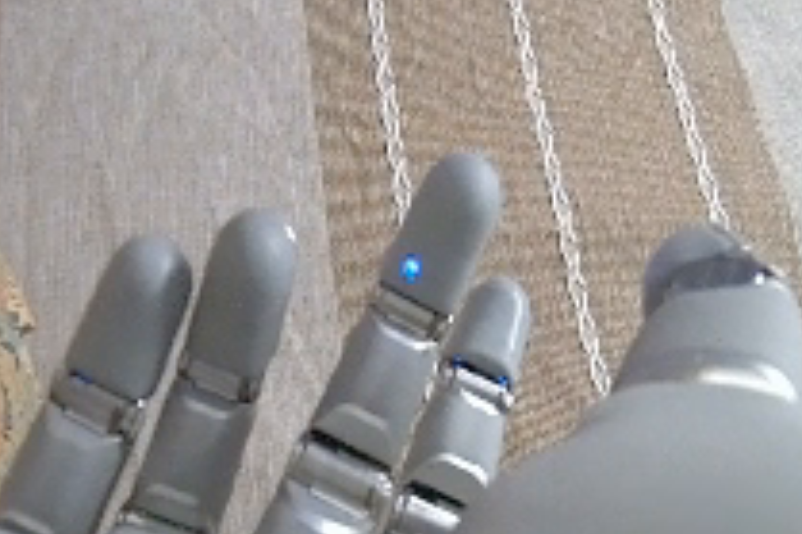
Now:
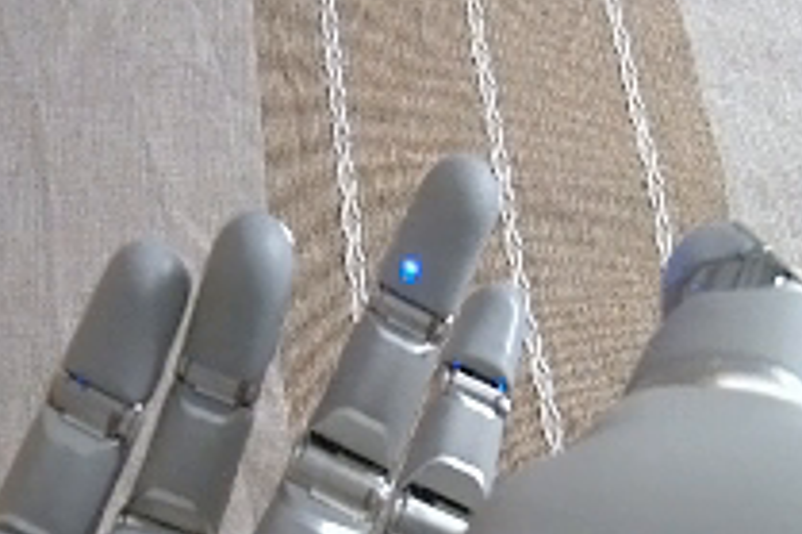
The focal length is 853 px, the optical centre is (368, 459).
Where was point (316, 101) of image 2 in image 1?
[374, 155]
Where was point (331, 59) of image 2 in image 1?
[388, 113]
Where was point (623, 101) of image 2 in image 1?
[681, 139]
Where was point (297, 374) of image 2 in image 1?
hidden
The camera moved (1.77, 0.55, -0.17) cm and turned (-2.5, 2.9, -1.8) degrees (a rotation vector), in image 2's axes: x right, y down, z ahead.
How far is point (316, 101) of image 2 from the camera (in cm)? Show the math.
In image 1: (374, 155)
Lens distortion: small, but non-square pixels can throw off triangulation
Estimated depth ≈ 59.3 cm
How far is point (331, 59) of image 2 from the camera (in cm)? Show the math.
In image 1: (388, 113)
Lens distortion: small, but non-square pixels can throw off triangulation
Estimated depth ≈ 60.5 cm
